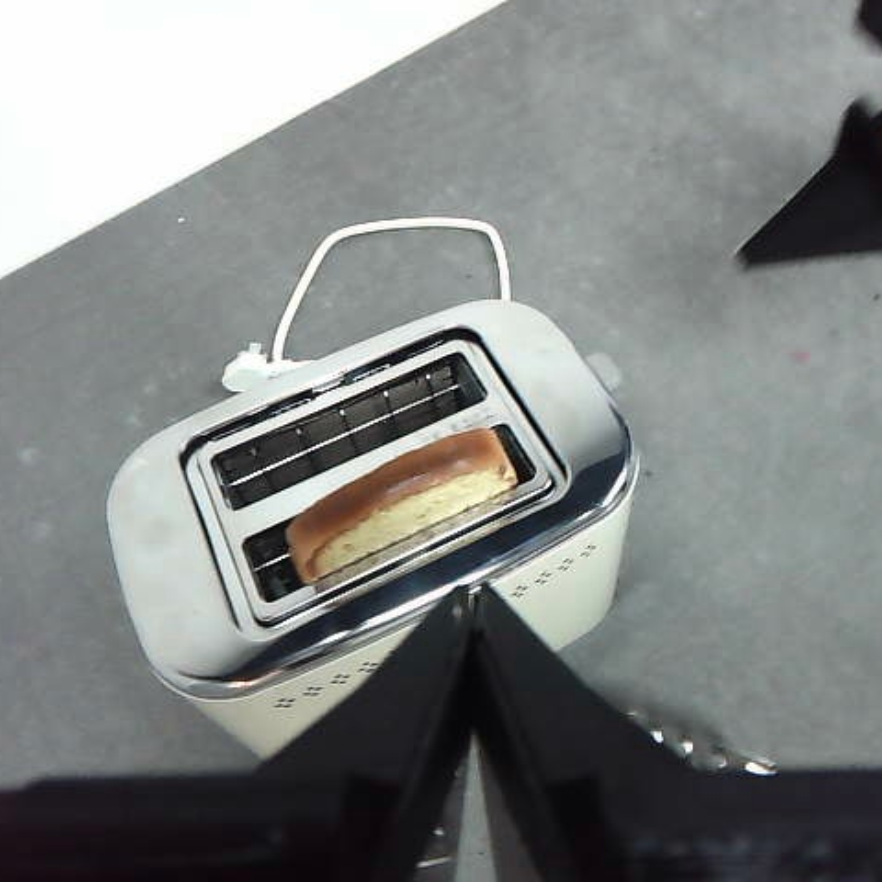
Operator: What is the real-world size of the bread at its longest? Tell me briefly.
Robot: Roughly 0.100 m.
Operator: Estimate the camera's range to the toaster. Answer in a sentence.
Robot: That's 0.355 m.
